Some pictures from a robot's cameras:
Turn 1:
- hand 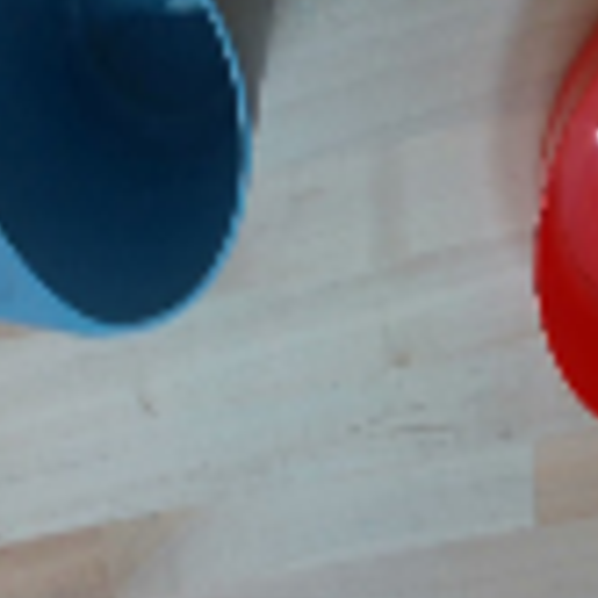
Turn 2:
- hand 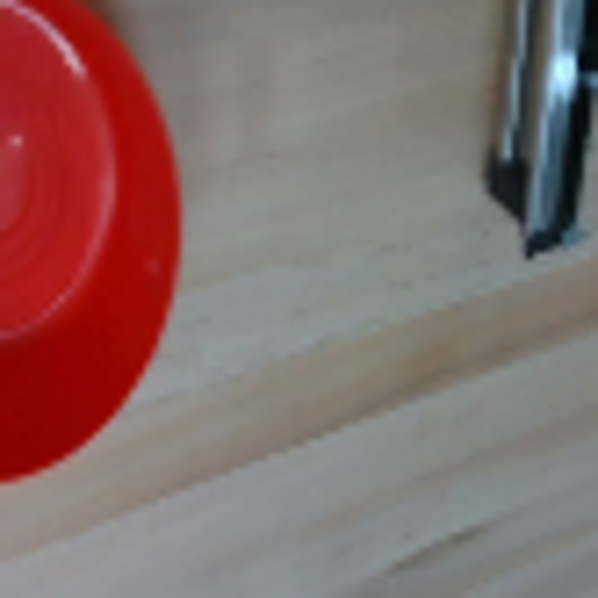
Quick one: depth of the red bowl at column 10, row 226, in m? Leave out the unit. 0.337
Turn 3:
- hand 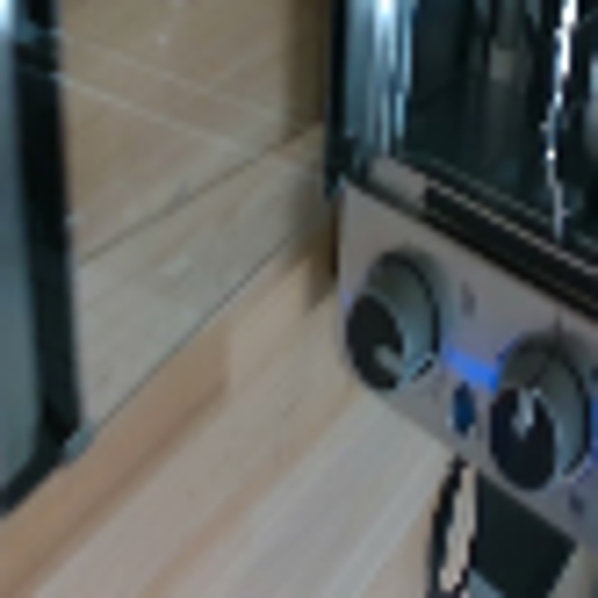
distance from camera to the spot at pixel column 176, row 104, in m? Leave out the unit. 0.309
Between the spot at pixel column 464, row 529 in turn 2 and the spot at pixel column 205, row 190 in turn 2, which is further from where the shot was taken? spot at pixel column 464, row 529 in turn 2
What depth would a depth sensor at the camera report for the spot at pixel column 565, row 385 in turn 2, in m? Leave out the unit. 0.487
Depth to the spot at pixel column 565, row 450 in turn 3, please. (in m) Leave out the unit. 0.321
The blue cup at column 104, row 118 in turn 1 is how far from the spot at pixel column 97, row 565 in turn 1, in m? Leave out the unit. 0.163
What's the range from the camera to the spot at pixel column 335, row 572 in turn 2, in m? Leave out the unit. 0.455
